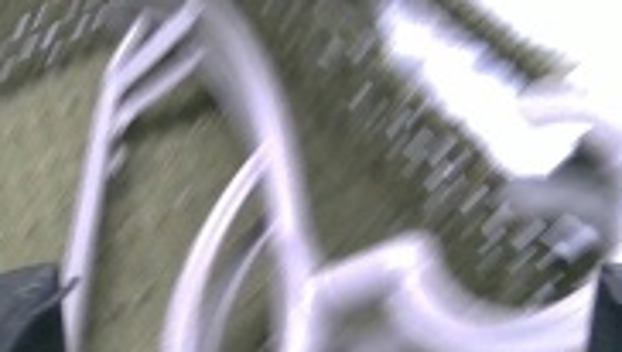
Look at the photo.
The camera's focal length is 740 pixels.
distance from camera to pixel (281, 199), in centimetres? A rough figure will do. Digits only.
23

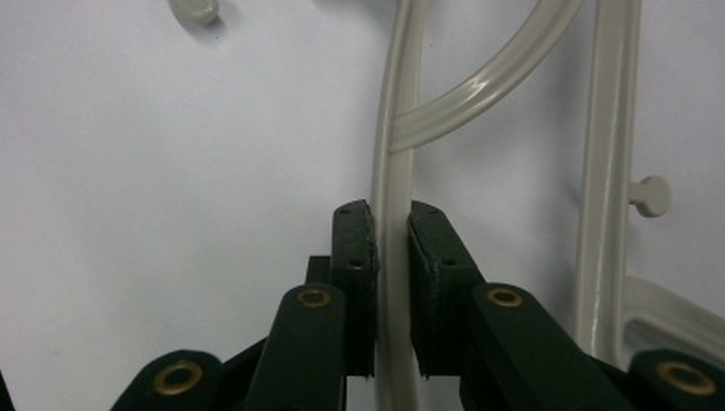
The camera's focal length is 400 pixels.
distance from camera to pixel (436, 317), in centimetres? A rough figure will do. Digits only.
7

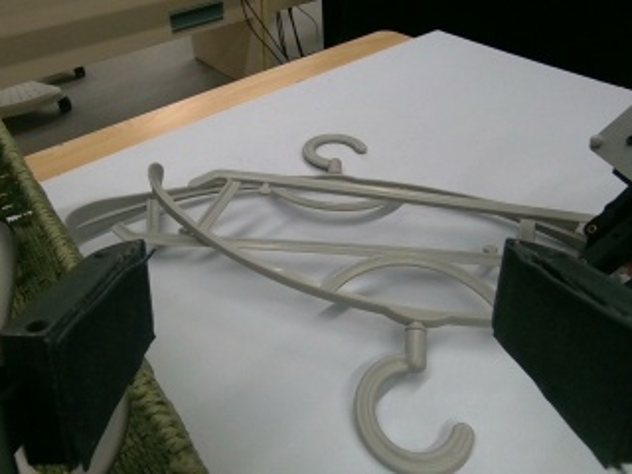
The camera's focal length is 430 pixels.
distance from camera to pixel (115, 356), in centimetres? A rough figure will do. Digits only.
8

